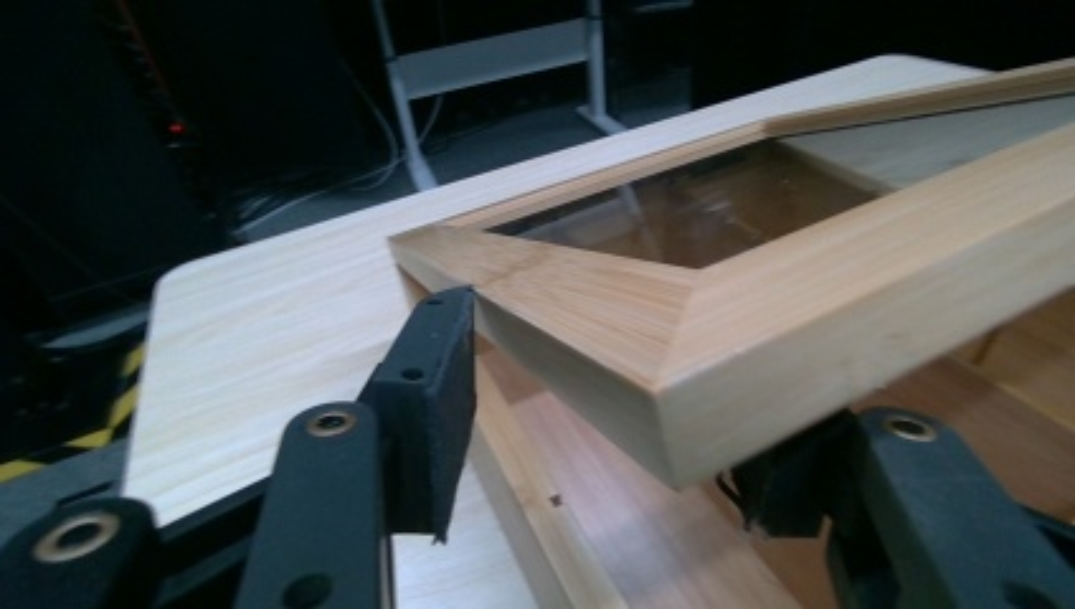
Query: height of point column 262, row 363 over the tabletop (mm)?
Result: 0 mm.
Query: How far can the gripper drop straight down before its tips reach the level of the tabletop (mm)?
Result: 133 mm.
